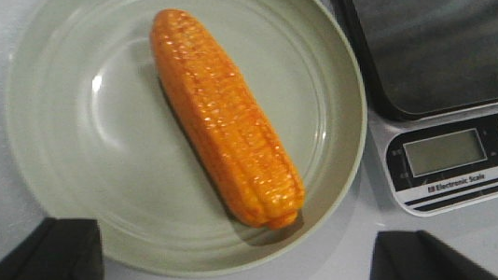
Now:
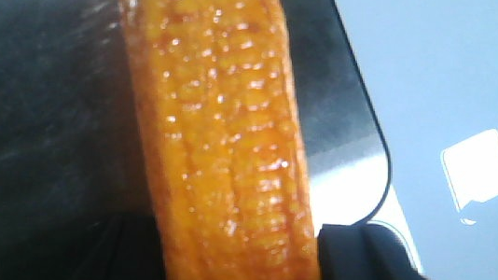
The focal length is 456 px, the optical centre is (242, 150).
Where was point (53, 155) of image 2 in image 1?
[400, 29]
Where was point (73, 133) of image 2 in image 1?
[407, 22]
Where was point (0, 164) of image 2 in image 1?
[381, 28]
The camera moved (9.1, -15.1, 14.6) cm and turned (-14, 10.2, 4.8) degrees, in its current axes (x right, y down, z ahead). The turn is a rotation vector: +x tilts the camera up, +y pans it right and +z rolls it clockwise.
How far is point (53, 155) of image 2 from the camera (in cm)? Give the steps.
In image 1: (400, 29)
Lens distortion: small
Without the rotation = (400, 29) rotated by (14, -10.2, -4.8) degrees = (309, -103)
Disparity in y = -103 - 155 = -258 px
Pixels from centre = -103 - 150 = -253 px
Depth = (focal length * move down - pixels from centre * move ahead) / disparity = (456 * (-15.1) - (-253) * 14.6) / (-258) = (-6885.6 - (-3693.8)) / (-258) = -3191.8 / (-258) = 12.4 cm
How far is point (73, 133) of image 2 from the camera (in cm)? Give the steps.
In image 1: (407, 22)
Lens distortion: small
Without the rotation = (407, 22) rotated by (14, -10.2, -4.8) degrees = (316, -112)
Disparity in y = -112 - 133 = -245 px
Pixels from centre = -112 - 150 = -262 px
Depth = (focal length * move down - pixels from centre * move ahead) / disparity = (456 * (-15.1) - (-262) * 14.6) / (-245) = (-6885.6 - (-3825.2)) / (-245) = -3060.4 / (-245) = 12.5 cm
